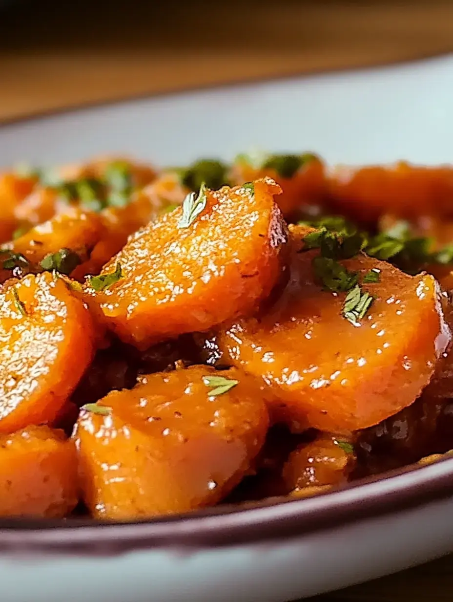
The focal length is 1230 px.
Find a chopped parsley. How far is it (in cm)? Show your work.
Location: (204, 174)
Opposite edges: (180, 178), (227, 172)
Span in pixels = √((227 − 180)² + (178 − 172)²) = 47 px
True span ≈ 1.1 cm
Distance = focal length × true span ÷ span in pixels = 1230 × 1.1 ÷ 47 = 28.8 cm
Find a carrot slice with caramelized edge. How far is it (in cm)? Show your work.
Location: (341, 347)
Opposite edges: (233, 362), (448, 329)
Span in pixels = √((448 − 233)² + (362 − 329)²) = 218 px
True span ≈ 3.5 cm
Distance = focal length × true span ÷ span in pixels = 1230 × 3.5 ÷ 218 = 19.7 cm
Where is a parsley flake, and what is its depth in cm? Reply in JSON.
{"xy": [192, 207], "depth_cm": 21.4}
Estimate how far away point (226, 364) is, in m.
0.206
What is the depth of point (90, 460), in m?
0.192
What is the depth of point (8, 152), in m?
0.351
